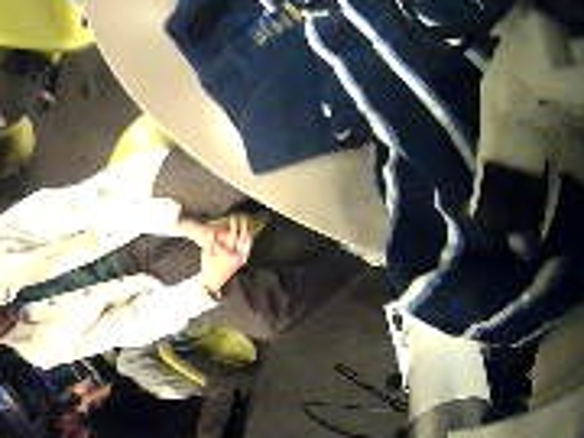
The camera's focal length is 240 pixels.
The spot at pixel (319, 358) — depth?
Its depth is about 1.338 metres.

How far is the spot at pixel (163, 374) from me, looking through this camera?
Around 0.936 metres.

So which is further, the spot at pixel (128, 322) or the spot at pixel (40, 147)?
That would be the spot at pixel (40, 147).

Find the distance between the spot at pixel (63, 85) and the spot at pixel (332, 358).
I get 2.581 metres.

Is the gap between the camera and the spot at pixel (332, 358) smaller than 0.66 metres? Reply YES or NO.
NO

